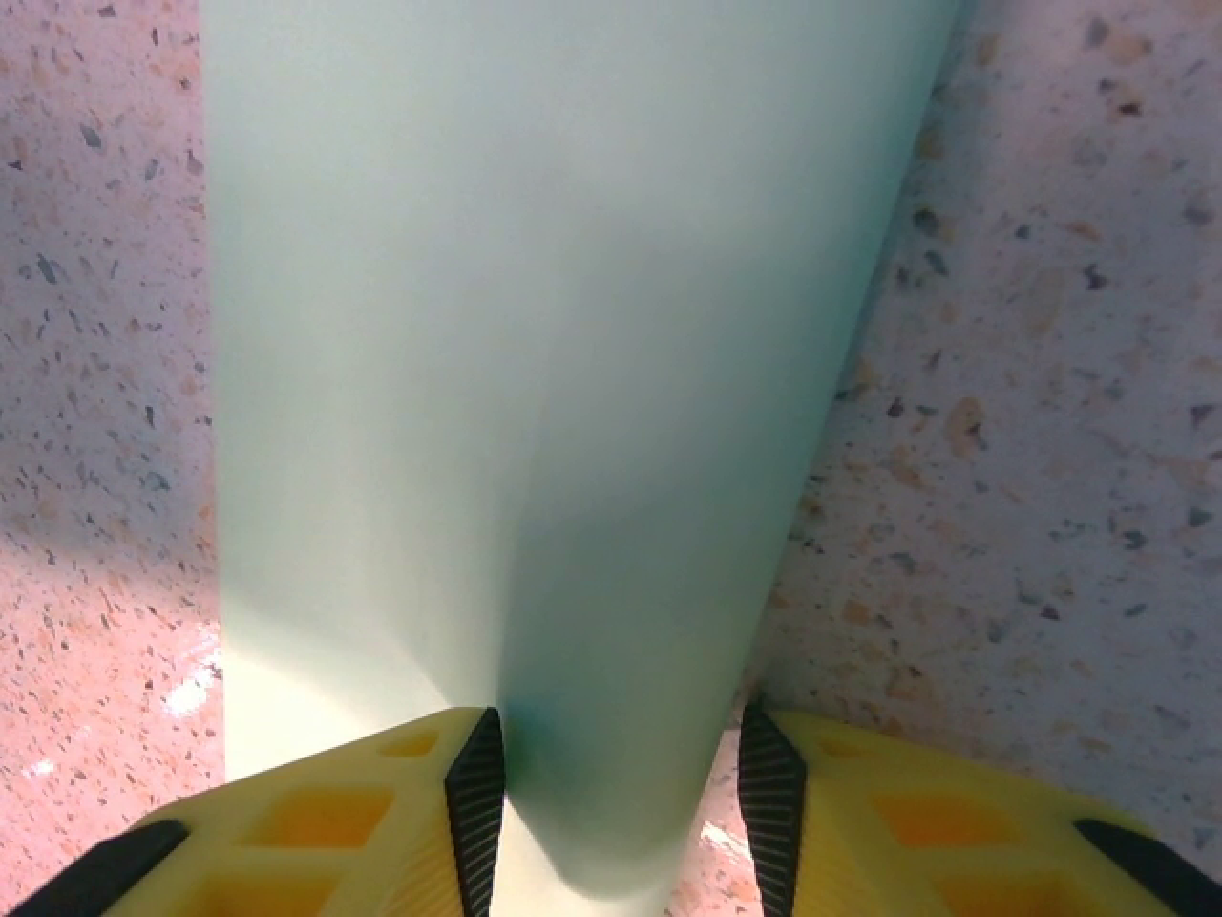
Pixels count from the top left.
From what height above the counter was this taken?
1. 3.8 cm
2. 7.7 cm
2
